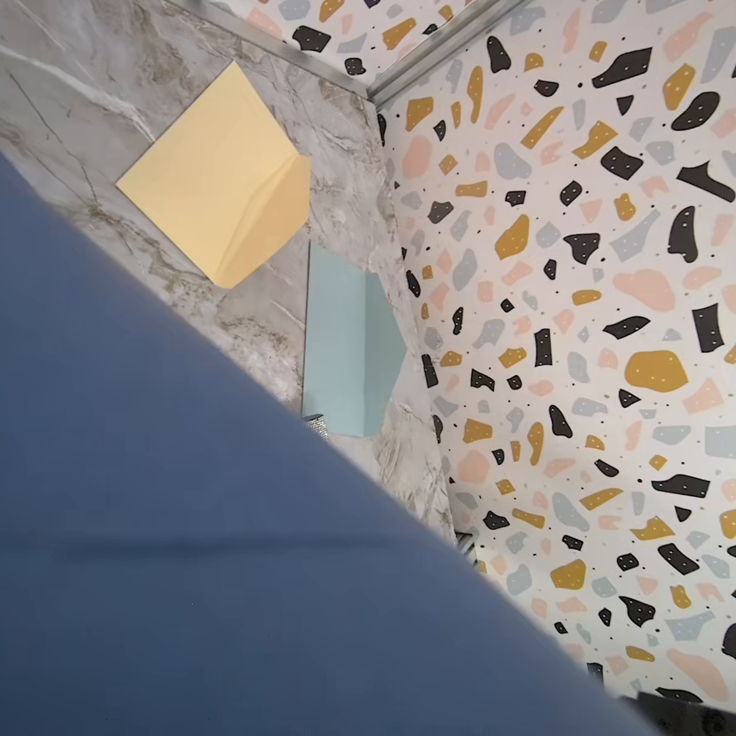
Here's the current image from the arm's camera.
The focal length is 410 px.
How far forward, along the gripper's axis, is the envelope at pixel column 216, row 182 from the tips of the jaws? Looks like 393 mm.
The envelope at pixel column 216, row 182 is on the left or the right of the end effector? It's left for the envelope at pixel column 216, row 182.
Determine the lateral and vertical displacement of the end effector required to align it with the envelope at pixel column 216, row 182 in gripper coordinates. Move 118 mm to the left and 70 mm up.
